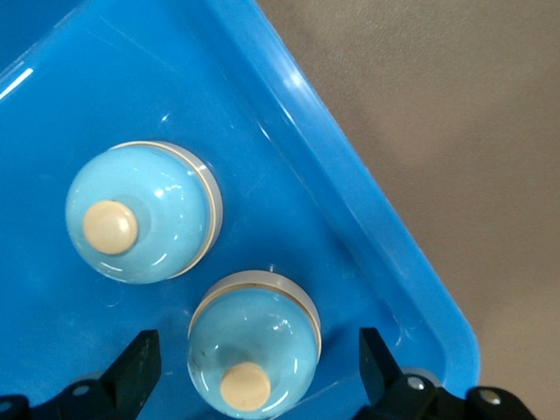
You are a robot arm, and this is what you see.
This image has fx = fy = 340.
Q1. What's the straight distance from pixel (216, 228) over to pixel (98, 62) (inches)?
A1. 3.6 in.

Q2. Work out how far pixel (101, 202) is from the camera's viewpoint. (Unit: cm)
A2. 12.1 cm.

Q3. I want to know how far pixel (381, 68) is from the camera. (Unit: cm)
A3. 15.0 cm.

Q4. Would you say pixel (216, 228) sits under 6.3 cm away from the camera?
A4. No.

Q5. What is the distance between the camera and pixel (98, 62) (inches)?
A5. 6.0 in.

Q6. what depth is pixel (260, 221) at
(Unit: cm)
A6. 16.4 cm.

